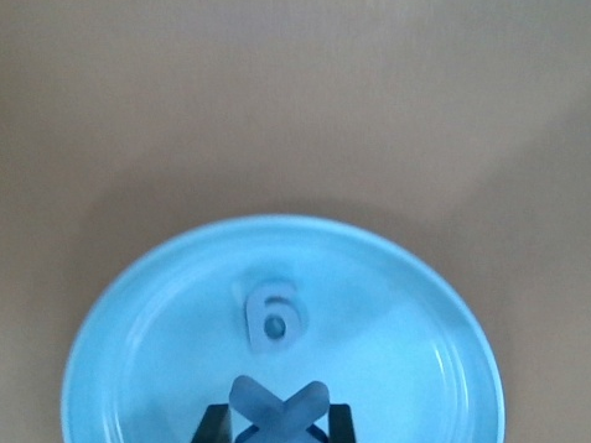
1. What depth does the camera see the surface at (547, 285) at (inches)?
8.8 inches.
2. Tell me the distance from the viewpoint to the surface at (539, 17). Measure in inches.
8.1 inches.
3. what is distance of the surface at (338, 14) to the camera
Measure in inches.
8.3 inches.
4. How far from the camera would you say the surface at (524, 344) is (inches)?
9.0 inches.
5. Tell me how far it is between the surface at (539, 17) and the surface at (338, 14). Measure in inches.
3.4 inches.
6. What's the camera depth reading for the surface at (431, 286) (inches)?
8.1 inches.
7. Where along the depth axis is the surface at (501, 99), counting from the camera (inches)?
8.3 inches.
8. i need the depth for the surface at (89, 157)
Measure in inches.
8.8 inches.
